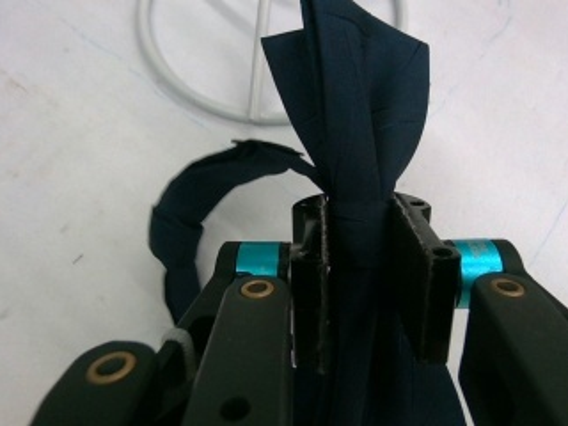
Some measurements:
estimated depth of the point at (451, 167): 172 millimetres
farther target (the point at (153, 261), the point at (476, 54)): The point at (476, 54)
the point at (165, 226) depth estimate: 165 millimetres
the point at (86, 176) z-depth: 176 millimetres
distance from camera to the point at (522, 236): 160 millimetres
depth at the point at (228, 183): 169 millimetres
